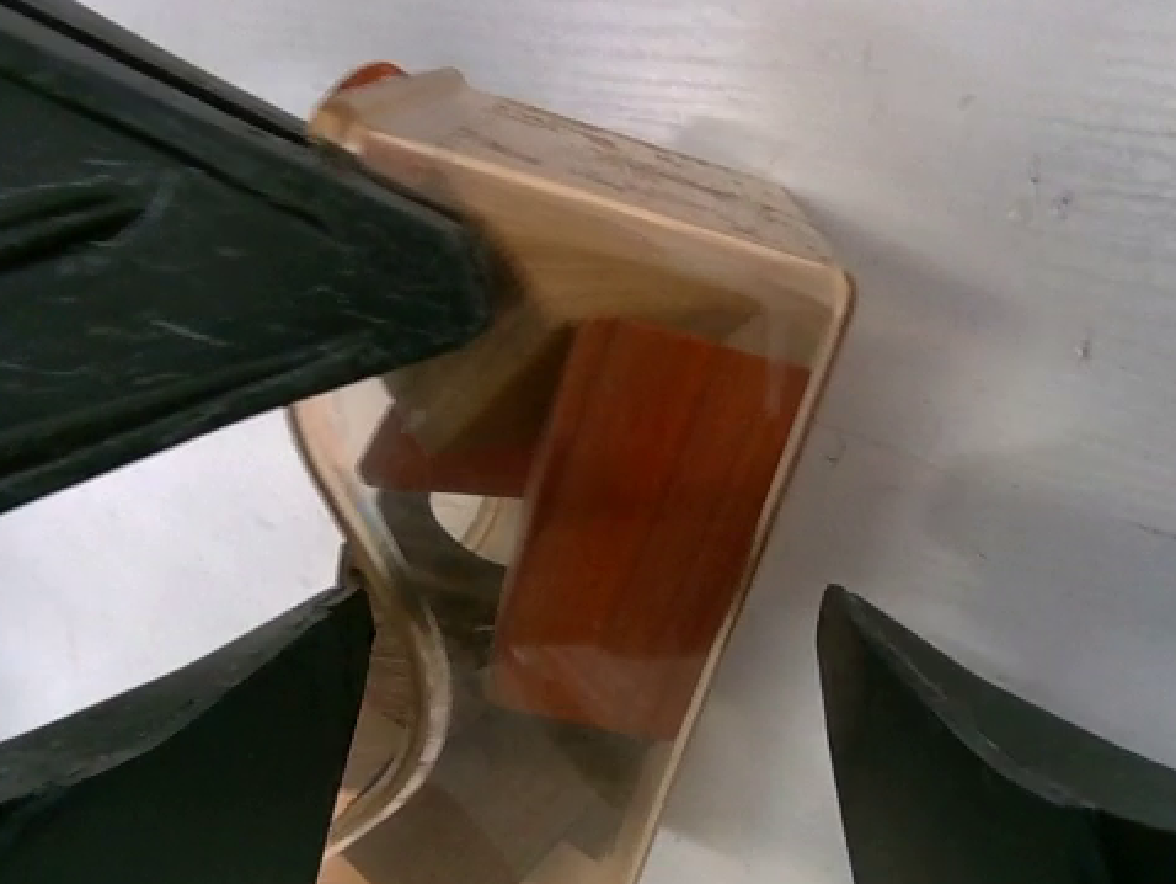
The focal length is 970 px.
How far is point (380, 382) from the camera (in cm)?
11.7
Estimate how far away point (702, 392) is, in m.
0.118
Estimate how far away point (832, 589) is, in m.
0.144
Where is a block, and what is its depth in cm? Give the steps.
Location: (584, 518)
Edges: (528, 495), (743, 565)
Size in pixels = sqrt((743 - 528)^2 + (565 - 495)^2) = 226 px
Physical size ≈ 3.0 cm
Depth = focal length * physical size / size in pixels = 970 * 3.0 / 226 = 12.9 cm
